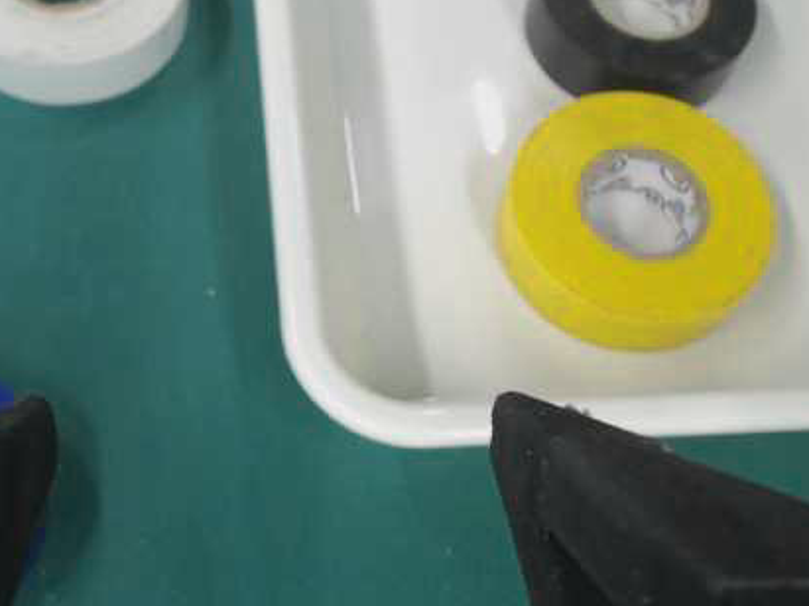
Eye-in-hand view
the yellow tape physical width: 7.3 cm
the white roll distance from viewpoint: 36.8 cm
